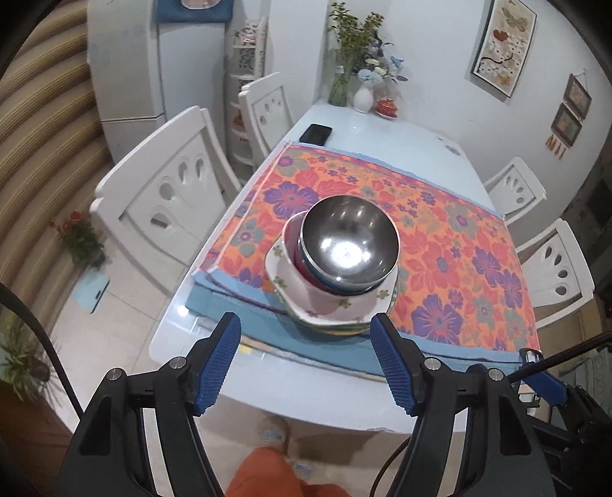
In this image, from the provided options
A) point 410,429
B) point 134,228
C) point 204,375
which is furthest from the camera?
point 134,228

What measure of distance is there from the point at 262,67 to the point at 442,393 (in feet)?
3.82

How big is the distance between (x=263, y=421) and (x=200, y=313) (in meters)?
0.76

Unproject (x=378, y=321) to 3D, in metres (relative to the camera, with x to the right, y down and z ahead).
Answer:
(0.036, 0.032, 0.107)

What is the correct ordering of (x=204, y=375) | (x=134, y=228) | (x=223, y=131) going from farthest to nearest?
(x=223, y=131)
(x=134, y=228)
(x=204, y=375)

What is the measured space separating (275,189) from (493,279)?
545 mm

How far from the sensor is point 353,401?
0.27 meters

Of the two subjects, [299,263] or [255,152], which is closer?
[299,263]

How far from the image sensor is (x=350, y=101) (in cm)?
95.2

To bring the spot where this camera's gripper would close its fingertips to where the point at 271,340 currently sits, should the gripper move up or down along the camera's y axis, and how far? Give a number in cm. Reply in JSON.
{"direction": "down", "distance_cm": 8.1}

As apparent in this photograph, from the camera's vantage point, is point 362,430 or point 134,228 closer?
point 362,430

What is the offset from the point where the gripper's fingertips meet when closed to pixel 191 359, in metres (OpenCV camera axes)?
(-0.043, 0.005, -0.054)

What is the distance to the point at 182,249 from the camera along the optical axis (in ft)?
1.43

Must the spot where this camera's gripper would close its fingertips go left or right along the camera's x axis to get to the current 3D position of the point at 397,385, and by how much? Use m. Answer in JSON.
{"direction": "right", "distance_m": 0.038}

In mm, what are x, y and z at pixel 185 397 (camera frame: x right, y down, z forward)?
(-39, 47, 61)

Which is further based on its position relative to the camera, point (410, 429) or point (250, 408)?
point (250, 408)

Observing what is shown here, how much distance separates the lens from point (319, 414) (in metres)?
0.26

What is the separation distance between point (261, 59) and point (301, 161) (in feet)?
2.19

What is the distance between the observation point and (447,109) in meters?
0.85

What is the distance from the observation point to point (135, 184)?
30.0 centimetres

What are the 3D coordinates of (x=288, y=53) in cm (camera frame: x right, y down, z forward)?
(-6.2, -85.5, 72.2)

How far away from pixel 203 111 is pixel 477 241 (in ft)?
2.42

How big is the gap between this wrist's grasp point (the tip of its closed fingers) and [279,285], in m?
0.17

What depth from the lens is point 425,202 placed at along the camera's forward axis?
54.0 centimetres

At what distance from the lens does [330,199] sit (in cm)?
28.3

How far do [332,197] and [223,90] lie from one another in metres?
1.24

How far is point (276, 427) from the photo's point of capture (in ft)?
2.48
